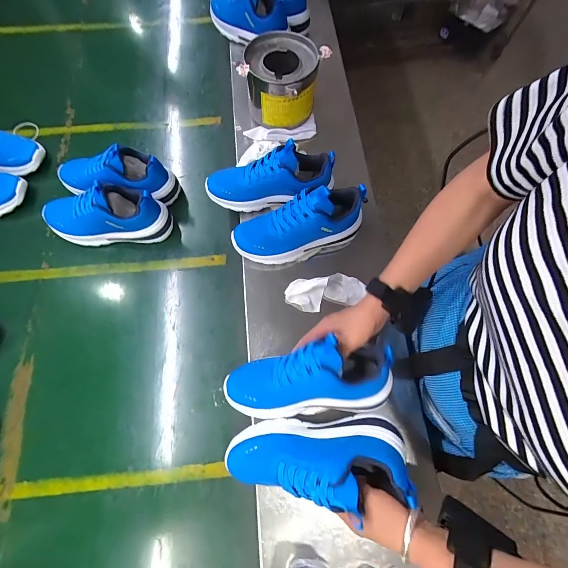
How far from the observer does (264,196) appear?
554 mm

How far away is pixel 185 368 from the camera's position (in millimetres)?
520

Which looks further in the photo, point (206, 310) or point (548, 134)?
point (206, 310)

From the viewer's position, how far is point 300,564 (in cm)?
39.8

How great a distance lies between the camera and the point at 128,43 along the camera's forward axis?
0.886 metres

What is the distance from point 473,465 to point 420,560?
159mm

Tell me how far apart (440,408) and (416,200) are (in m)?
1.474

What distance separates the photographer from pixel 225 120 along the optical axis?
68.9 cm

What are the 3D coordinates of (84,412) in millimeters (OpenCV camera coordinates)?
(-326, 210, 499)

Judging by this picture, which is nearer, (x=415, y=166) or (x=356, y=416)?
(x=356, y=416)

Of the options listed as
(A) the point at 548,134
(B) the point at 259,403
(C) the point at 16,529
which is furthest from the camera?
(C) the point at 16,529

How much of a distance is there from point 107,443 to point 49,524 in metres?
0.202

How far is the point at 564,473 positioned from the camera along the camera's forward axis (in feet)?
0.743

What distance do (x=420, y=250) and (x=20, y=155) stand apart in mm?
761

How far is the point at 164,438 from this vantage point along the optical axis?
1.592 feet

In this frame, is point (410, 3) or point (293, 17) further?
point (410, 3)

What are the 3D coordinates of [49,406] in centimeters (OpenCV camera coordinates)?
(-38.3, 20.0, 49.9)

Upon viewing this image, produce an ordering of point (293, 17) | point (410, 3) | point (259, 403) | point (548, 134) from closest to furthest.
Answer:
point (548, 134) → point (259, 403) → point (293, 17) → point (410, 3)

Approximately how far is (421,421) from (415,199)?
142.3 centimetres

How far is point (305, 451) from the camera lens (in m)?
0.383

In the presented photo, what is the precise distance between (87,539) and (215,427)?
32.5cm

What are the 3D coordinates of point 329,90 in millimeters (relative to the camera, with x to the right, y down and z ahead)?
(106, -447, 703)

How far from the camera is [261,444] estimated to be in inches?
15.69
